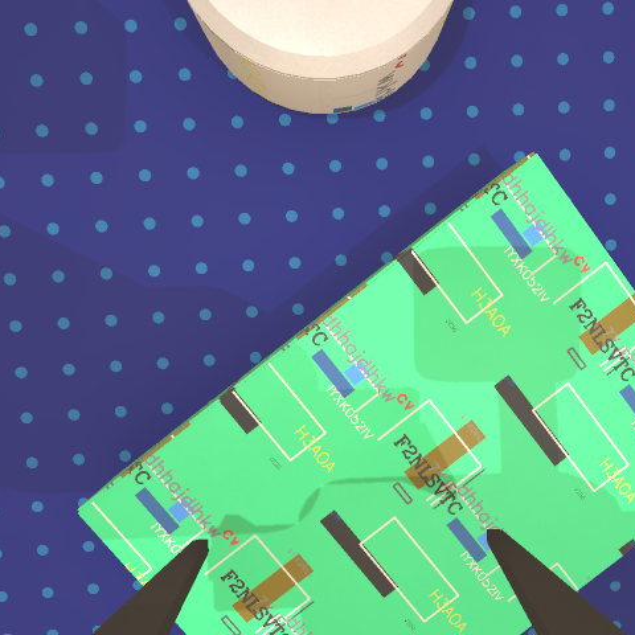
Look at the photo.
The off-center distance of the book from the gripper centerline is 27 mm right.
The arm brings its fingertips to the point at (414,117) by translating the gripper 24 mm right, 129 mm up and 44 mm forward.
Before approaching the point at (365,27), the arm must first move 5 mm right and 140 mm up.
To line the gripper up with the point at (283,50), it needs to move 17 mm left.
